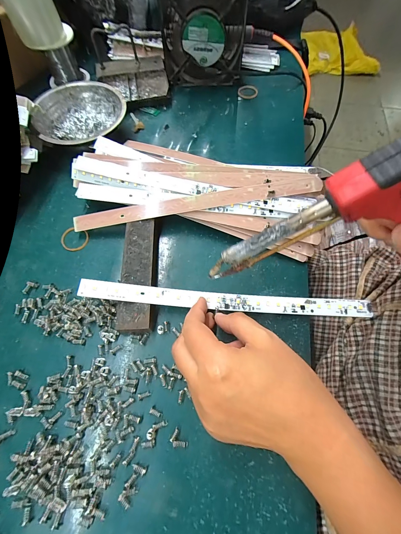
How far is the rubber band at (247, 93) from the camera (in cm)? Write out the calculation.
Edges: (237, 92), (258, 92)
Real size ≈ 3.5 cm
Size in pixels = 258 - 237 = 21 px
Focal length ≈ 250 px
Distance = focal length · real size / size in pixels = 250 · 3.5 / 21 = 41.7 cm
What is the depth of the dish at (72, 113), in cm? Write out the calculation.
Edges: (32, 127), (125, 99)
Real size ≈ 13.9 cm
Size in pixels = √((125 - 32)² + (127 - 99)²) = 97 px
Distance = focal length · real size / size in pixels = 250 · 13.9 / 97 = 35.8 cm
